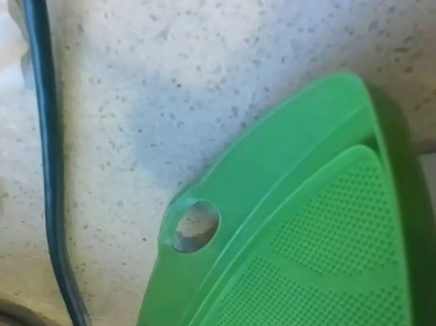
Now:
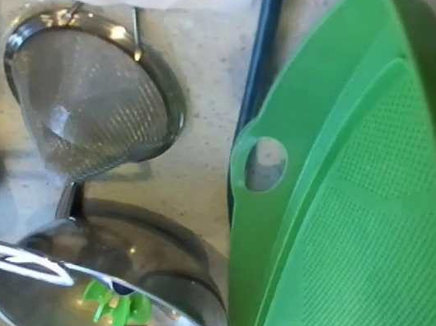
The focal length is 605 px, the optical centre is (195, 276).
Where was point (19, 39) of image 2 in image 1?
out of view
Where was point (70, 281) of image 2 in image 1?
out of view
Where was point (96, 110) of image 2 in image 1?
out of view
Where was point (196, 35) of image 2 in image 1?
out of view
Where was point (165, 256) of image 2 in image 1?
out of view
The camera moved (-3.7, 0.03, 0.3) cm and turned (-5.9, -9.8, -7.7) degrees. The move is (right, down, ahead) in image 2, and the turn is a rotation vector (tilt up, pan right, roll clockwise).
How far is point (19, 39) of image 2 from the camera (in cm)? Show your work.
In image 1: out of view, so can't triangulate
Depth by eye ~ 29.6 cm
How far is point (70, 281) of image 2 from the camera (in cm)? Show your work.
In image 1: out of view, so can't triangulate
Depth by eye ~ 28.6 cm
